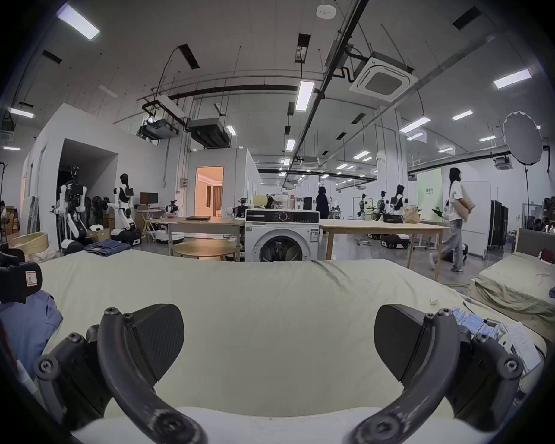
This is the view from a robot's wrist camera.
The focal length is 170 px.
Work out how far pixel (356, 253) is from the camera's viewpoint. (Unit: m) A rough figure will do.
About 3.3 m from the camera.

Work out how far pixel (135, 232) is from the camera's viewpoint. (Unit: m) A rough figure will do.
About 2.8 m from the camera.

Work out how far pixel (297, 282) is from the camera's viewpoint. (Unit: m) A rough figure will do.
About 0.6 m from the camera.

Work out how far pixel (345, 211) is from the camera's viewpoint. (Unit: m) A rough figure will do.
About 7.3 m from the camera.

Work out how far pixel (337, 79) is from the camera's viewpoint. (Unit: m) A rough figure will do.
About 4.1 m from the camera.

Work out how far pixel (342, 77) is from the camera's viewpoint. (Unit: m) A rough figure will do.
About 2.5 m from the camera.

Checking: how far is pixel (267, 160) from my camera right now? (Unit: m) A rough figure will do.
Somewhere near 8.6 m.

